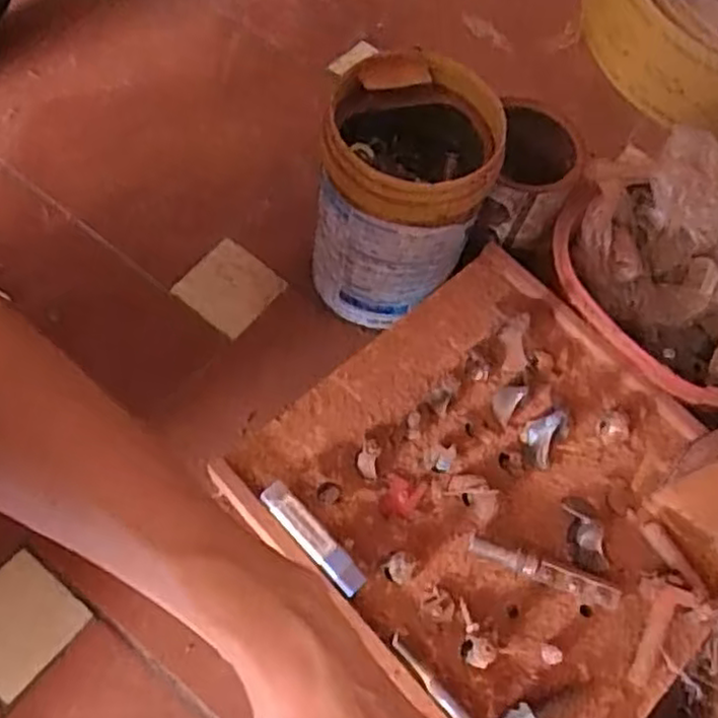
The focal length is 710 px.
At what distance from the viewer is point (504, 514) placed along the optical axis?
1.679 feet

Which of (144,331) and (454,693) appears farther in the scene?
(144,331)

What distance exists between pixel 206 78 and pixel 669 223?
479 millimetres

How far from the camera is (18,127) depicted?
0.694 meters

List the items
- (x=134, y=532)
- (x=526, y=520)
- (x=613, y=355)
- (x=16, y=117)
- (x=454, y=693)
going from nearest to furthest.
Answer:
(x=134, y=532) < (x=454, y=693) < (x=526, y=520) < (x=613, y=355) < (x=16, y=117)

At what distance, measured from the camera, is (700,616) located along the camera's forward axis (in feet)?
1.561

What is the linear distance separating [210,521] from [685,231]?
53.3 centimetres

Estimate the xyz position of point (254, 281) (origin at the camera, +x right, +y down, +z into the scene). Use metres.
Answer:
(-0.094, -0.069, 0.636)

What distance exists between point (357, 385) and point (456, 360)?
86mm

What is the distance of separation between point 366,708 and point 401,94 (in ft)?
1.300

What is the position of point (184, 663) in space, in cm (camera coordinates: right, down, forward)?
(-12.2, 21.3, 49.7)

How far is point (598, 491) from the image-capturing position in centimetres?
52.8

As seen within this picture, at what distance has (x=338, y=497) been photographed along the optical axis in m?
0.509

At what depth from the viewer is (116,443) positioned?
0.297 metres

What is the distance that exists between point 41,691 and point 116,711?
5.2cm

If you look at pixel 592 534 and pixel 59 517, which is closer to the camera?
pixel 59 517

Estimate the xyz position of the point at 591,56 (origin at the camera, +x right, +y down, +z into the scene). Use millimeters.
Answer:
(272, -354, 831)

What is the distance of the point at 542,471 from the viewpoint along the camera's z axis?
0.529 m

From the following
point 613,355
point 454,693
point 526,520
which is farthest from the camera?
point 613,355

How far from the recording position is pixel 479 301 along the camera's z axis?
0.590 metres

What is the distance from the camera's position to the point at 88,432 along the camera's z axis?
0.294 metres

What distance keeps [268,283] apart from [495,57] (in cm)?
41.7

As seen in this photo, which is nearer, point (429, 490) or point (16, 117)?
point (429, 490)
